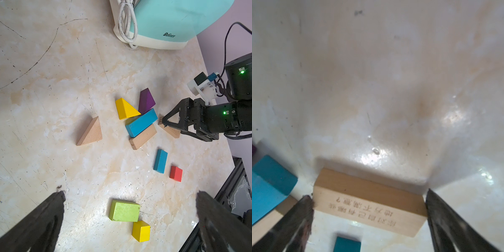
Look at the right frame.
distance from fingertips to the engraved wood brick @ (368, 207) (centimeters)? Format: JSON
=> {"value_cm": 0.5}
